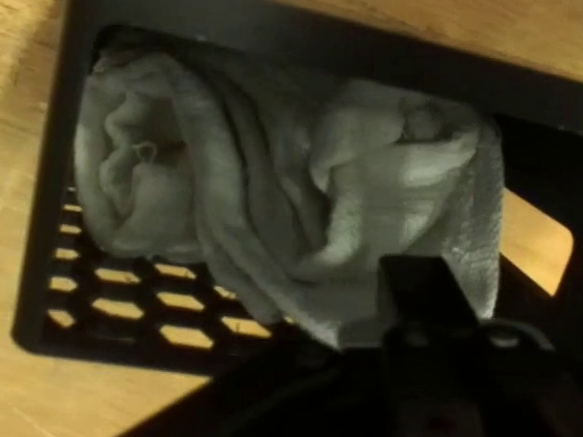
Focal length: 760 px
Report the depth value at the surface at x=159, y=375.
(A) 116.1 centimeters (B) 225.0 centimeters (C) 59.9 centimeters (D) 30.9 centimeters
(D)
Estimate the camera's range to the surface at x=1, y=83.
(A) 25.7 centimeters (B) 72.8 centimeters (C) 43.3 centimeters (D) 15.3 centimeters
(A)
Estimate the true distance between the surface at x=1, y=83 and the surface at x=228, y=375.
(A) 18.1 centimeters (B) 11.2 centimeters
(A)
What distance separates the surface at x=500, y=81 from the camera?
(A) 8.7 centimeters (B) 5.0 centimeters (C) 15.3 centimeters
(C)
